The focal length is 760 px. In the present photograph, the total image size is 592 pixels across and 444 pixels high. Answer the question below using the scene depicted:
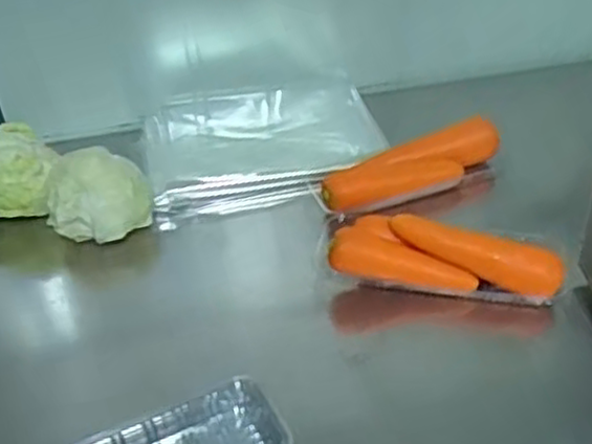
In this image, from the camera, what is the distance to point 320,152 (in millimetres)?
948

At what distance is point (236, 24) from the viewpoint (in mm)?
1445

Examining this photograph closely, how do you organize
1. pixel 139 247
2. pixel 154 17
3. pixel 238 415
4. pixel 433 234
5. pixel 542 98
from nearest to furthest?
1. pixel 238 415
2. pixel 433 234
3. pixel 139 247
4. pixel 542 98
5. pixel 154 17

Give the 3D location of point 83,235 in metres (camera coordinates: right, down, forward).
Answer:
(-0.226, 0.014, 0.803)

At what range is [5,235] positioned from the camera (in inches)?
33.72

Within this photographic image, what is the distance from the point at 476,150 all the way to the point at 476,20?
610 millimetres

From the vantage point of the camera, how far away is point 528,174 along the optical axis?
1.290 m

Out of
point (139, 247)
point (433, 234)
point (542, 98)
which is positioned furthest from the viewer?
point (542, 98)

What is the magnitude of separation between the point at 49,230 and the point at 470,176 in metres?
0.487

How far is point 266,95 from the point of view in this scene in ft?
3.377

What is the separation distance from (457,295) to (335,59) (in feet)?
2.700

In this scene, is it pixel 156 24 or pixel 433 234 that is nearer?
pixel 433 234

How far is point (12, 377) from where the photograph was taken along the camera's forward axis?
126.3cm

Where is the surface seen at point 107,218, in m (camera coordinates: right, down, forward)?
(-0.200, -0.004, 0.805)

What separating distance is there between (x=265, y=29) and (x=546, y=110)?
52.8 cm

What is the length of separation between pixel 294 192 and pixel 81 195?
259mm

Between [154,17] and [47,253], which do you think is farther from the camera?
[154,17]

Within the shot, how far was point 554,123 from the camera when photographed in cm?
122.5

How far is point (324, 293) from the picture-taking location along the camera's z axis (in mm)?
798

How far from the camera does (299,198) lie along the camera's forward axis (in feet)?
3.024

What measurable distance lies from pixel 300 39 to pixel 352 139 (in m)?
0.522

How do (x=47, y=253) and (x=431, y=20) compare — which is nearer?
(x=47, y=253)

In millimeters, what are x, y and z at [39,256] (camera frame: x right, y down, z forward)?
(-294, 39, 863)
